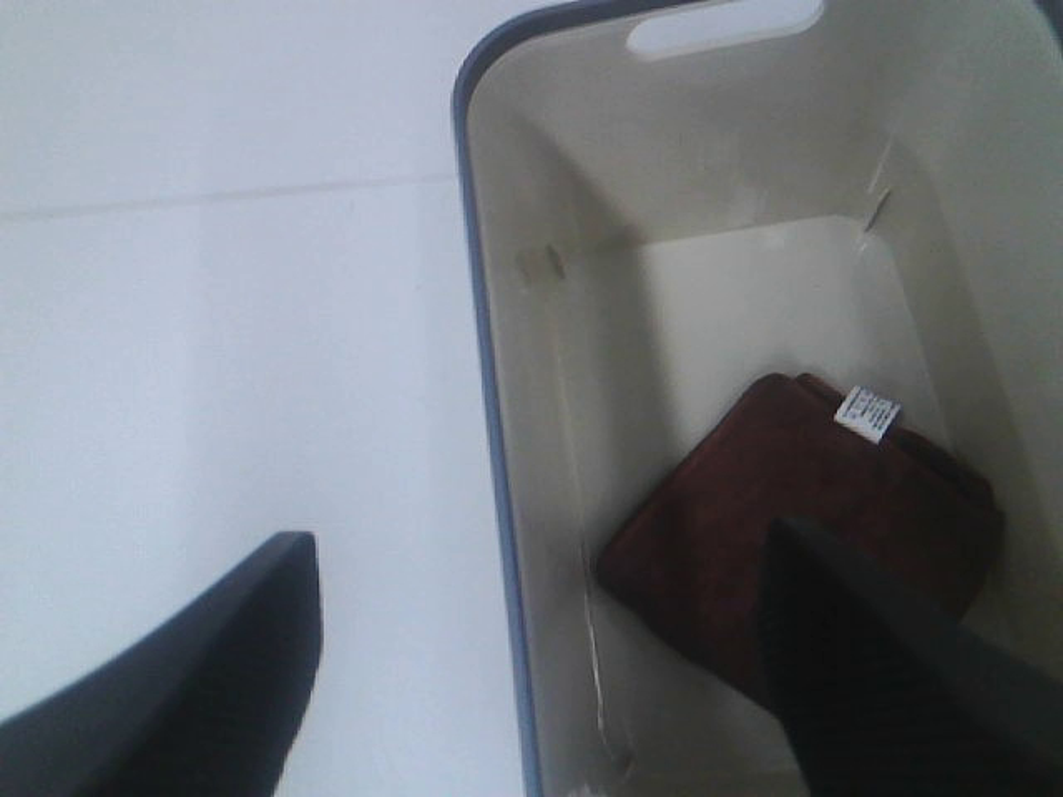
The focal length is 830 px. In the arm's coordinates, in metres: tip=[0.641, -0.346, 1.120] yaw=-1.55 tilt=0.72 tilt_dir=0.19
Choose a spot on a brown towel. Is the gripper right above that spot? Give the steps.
Brown towel: pixel (681, 563)
Spot straight below the gripper: (612, 644)
Offset right in the image ~ 0.039 m
Offset up in the image ~ 0.039 m
Image right, in the arm's axes = (cos(yaw), sin(yaw)) = (cos(-1.55), sin(-1.55)) = (0.021, -1.000)
Image up, in the arm's axes = (-sin(yaw), cos(yaw)) = (1.000, 0.021)
Move = offset right * image right + offset up * image up = 0.039 * (0.021, -1.000) + 0.039 * (1.000, 0.021) = (0.040, -0.038) m
New position = tip + move = (0.641, -0.346) + (0.040, -0.038) = (0.681, -0.384) m
Distance to move = sqrt(0.040**2 + (-0.038)**2) = 0.055 m
Lined up (within 0.02 m)? 0.055 >= 0.02, so no
